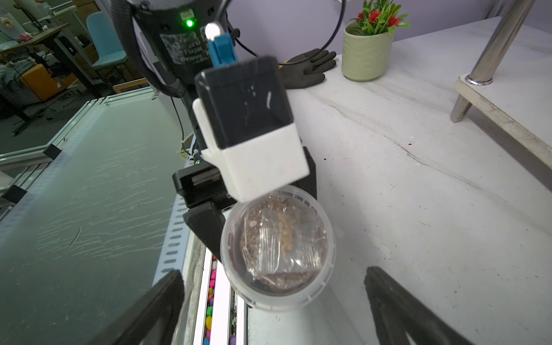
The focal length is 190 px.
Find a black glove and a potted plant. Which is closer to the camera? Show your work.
Black glove: pixel (302, 76), depth ≈ 48.0 cm
Potted plant: pixel (369, 30), depth ≈ 38.1 cm
Compare the depths: 38.1 < 48.0
Answer: potted plant
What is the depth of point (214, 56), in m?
0.08
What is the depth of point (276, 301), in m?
0.10
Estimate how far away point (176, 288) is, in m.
0.09
